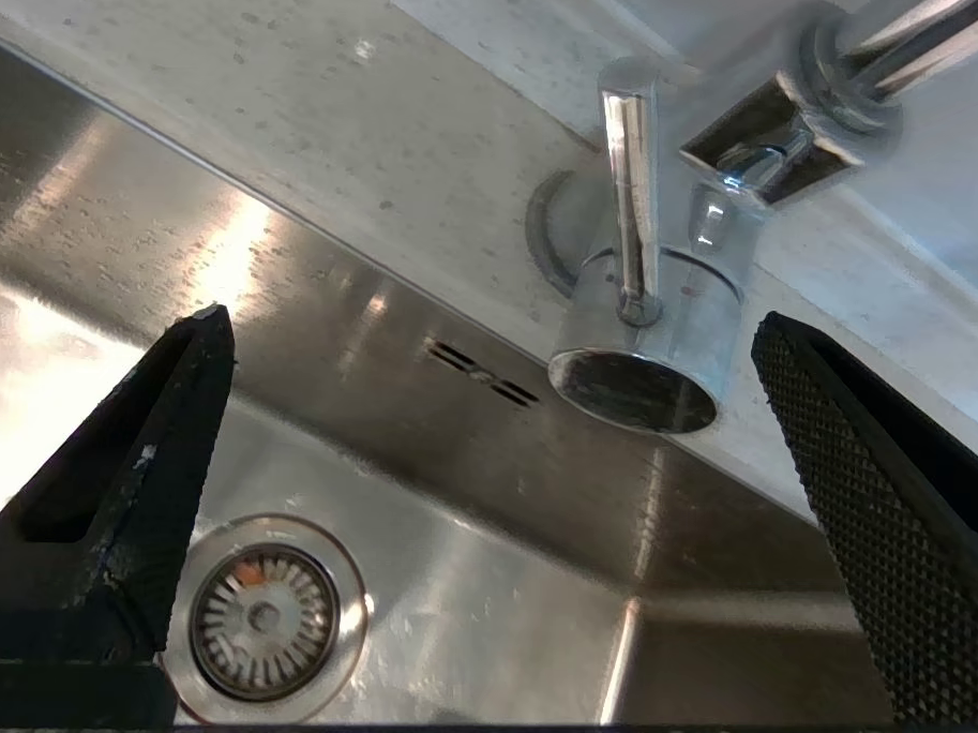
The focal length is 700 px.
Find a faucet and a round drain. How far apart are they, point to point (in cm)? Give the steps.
Faucet: at (788, 120), depth ≈ 17.2 cm
Round drain: at (265, 616), depth ≈ 39.6 cm
Difference across the image ≈ 27.7 cm
Depth difference = 39.6 − 17.2 = 22.4 cm
Distance = √(difference across the image² + depth difference²) = √(27.7² + 22.4²) = 35.6 cm
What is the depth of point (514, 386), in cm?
27.7
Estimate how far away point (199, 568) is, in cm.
38.9
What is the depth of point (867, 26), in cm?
16.4
